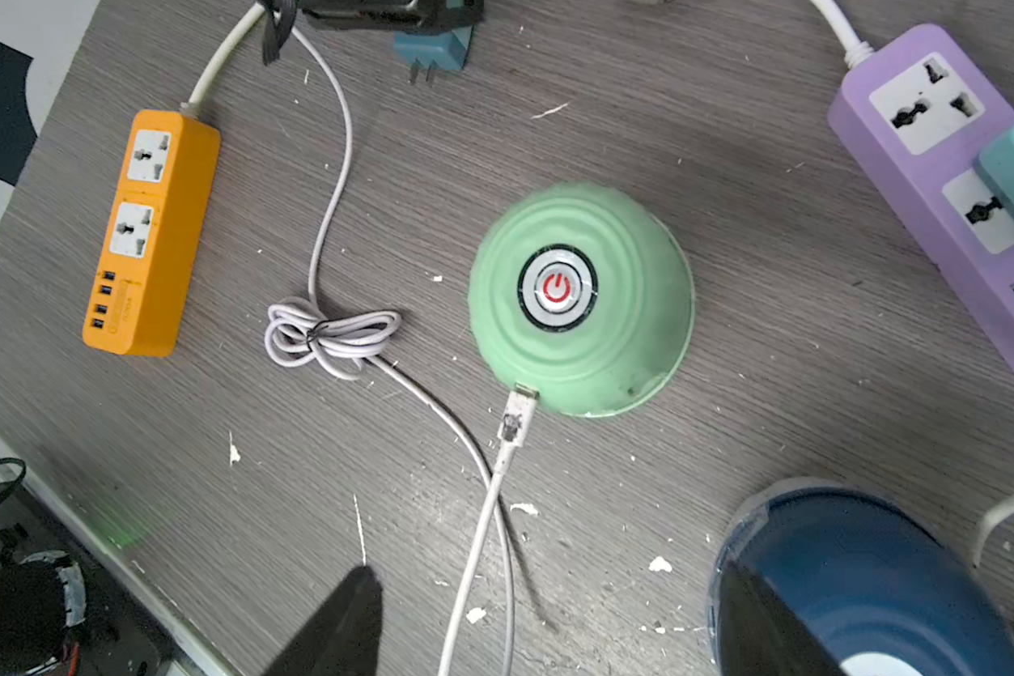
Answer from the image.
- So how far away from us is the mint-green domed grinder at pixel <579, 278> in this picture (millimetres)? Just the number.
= 189
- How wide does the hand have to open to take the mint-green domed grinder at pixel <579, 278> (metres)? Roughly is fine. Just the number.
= 0.08
